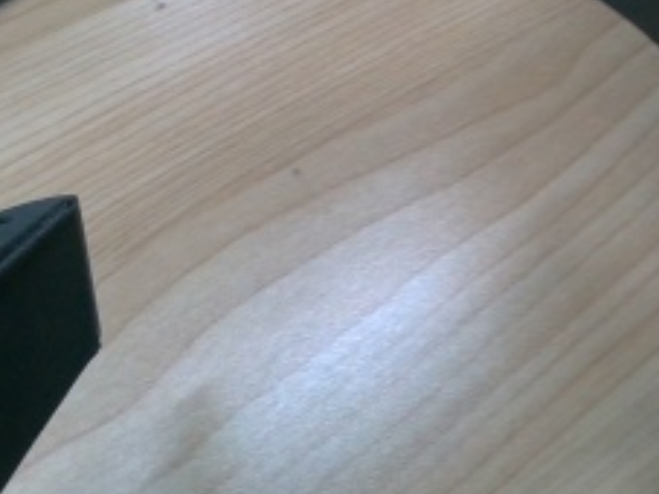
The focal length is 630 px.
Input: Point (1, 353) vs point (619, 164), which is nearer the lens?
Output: Point (1, 353).
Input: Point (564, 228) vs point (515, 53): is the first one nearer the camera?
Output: Yes.
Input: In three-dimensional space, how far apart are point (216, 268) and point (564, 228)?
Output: Roughly 8.2 centimeters.
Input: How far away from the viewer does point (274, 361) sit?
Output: Roughly 13.5 centimeters.
